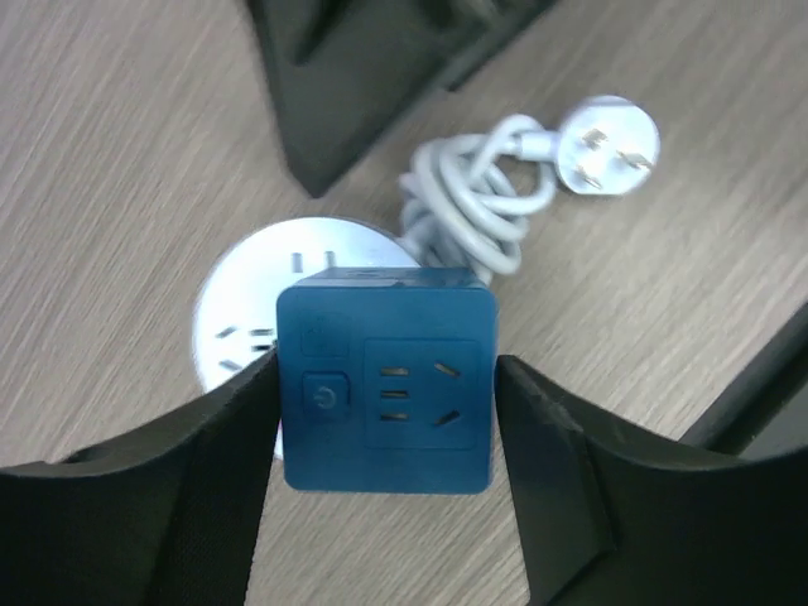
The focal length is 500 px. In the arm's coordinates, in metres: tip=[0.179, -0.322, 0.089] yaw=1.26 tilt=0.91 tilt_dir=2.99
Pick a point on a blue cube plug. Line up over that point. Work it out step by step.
Blue cube plug: at (388, 350)
Going straight down, the gripper lands at: (394, 366)
Offset right in the image ≈ 0.002 m
Offset up in the image ≈ 0.006 m
Image right, in the arm's axes = (cos(yaw), sin(yaw)) = (cos(1.26), sin(1.26)) = (0.306, 0.952)
Image up, in the arm's axes = (-sin(yaw), cos(yaw)) = (-0.952, 0.306)
Move = offset right × image right + offset up × image up = 0.002 × (0.306, 0.952) + 0.006 × (-0.952, 0.306) = (-0.005, 0.004) m
Goal = tip + move = (0.179, -0.322) + (-0.005, 0.004) = (0.174, -0.318) m
Length of the move = √((-0.005)² + 0.004²) = 0.006 m
Lined up already (within 0.02 m)? 0.006 < 0.02, so yes
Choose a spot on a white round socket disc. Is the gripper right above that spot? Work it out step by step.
White round socket disc: at (234, 316)
Going straight down, the gripper lands at: (394, 366)
Offset right in the image ≈ -0.077 m
Offset up in the image ≈ 0.015 m
Image right, in the arm's axes = (cos(yaw), sin(yaw)) = (cos(1.26), sin(1.26)) = (0.306, 0.952)
Image up, in the arm's axes = (-sin(yaw), cos(yaw)) = (-0.952, 0.306)
Move = offset right × image right + offset up × image up = -0.077 × (0.306, 0.952) + 0.015 × (-0.952, 0.306) = (-0.038, -0.069) m
Goal = tip + move = (0.179, -0.322) + (-0.038, -0.069) = (0.141, -0.391) m
Length of the move = √((-0.038)² + (-0.069)²) = 0.079 m
Lined up (within 0.02 m)? 0.079 ≥ 0.02, so no
